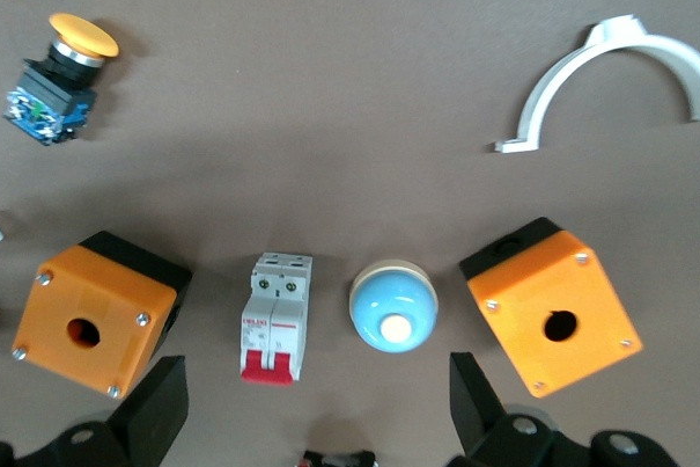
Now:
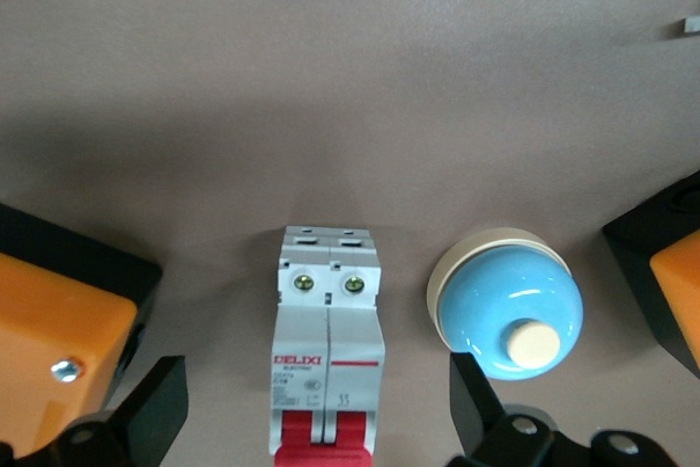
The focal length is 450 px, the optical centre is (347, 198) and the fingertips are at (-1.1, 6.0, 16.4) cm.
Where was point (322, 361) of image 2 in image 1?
[267, 323]
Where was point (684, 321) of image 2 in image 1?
[488, 320]
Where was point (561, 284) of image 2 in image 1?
[419, 294]
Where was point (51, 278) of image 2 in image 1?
[135, 274]
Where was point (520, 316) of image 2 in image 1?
[391, 311]
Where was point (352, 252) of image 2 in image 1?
[293, 268]
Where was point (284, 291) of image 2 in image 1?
[253, 287]
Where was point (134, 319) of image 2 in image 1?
[175, 299]
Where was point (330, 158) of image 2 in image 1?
[290, 213]
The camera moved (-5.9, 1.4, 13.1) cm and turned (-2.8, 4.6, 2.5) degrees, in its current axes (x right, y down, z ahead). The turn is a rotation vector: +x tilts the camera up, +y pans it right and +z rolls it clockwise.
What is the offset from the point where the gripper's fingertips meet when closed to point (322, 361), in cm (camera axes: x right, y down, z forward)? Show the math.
In image 1: (267, 323)
Lens distortion: small
Corrected for the turn = (267, 323) rotated by (2.8, -4.6, -2.5) degrees = (235, 306)
Parallax in x = 235 - 322 = -87 px
Pixels from centre = 235 - 347 = -112 px
Depth = (focal length × move right - pixels from centre × move ahead) / parallax = (450 × (-5.9) - (-112) × 13.1) / (-87) = (-2655 - (-1467.2)) / (-87) = -1187.8 / (-87) = 13.7 cm
Right of the camera = (x - centre x) × depth / focal length = (322 - 347) × 13.7 / 450 = -0.8 cm
Down from the camera = (y - centre y) × depth / focal length = (361 - 198) × 13.7 / 450 = 5.0 cm
From the fingertips = (right, down, depth) - fingertips = (-0.8, 5.0, 13.7) - (-1.1, 6.0, 16.4) = (0.3, -1.0, -2.7) cm
Would the fingertips close on that exact spot? maybe
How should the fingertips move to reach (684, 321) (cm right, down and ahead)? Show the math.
In image 1: (488, 320)
Lens distortion: small
Corrected for the turn = (488, 320) rotated by (2.8, -4.6, -2.5) degrees = (452, 289)
Parallax in x = 452 - 684 = -232 px
Pixels from centre = 452 - 347 = 105 px
Depth = (focal length × move right - pixels from centre × move ahead) / parallax = (450 × (-5.9) - 105 × 13.1) / (-232) = (-2655 - 1375.5) / (-232) = -4030.5 / (-232) = 17.4 cm
Right of the camera ≈ 13.2 cm
Down from the camera ≈ 4.8 cm
From the fingertips = (right, down, depth) - fingertips = (13.2, 4.8, 17.4) - (-1.1, 6.0, 16.4) = (14.3, -1.2, 1.0) cm
Would the fingertips close on that exact spot? no
